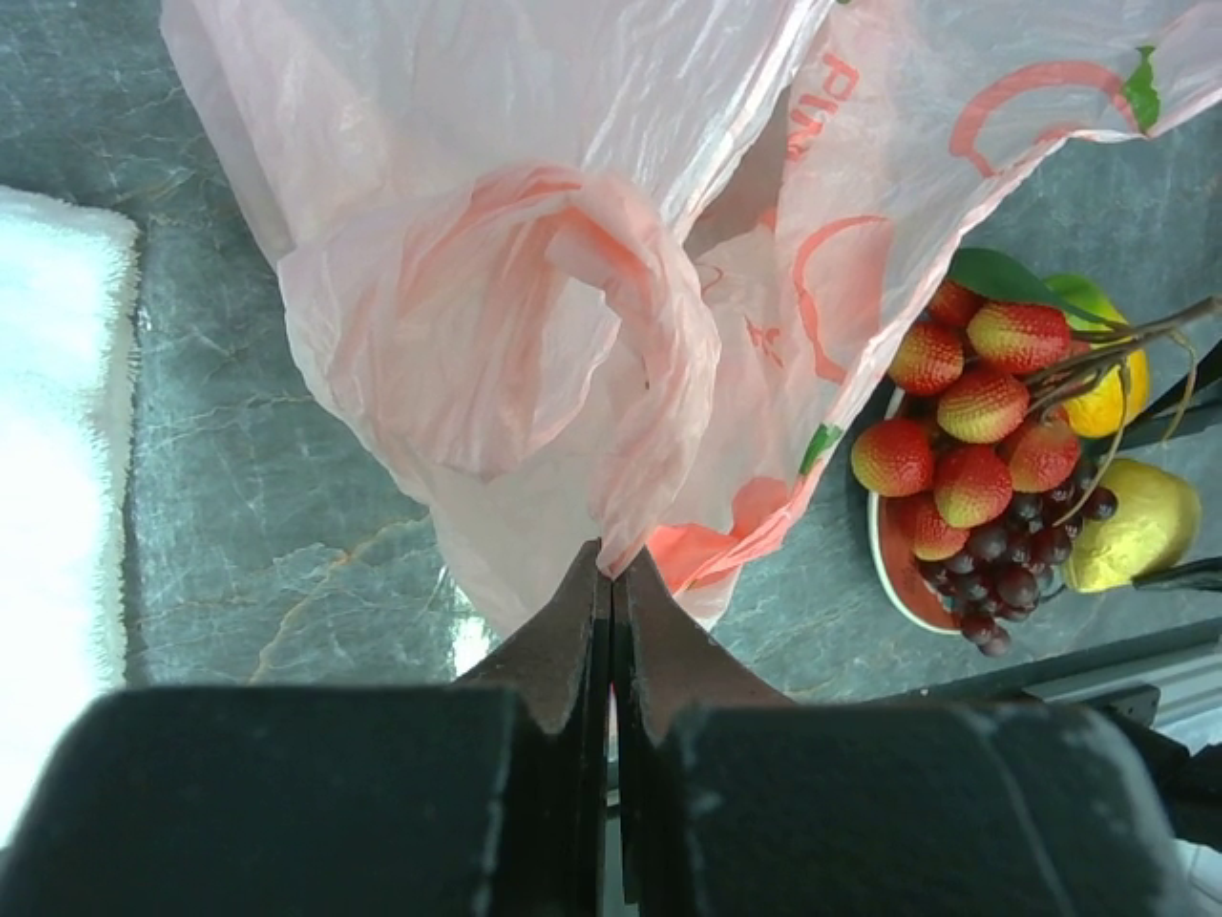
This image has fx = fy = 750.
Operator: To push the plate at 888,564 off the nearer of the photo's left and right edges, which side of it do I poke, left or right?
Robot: Left.
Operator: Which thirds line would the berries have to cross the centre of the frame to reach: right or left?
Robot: Left.
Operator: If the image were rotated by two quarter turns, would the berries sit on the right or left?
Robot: Left.
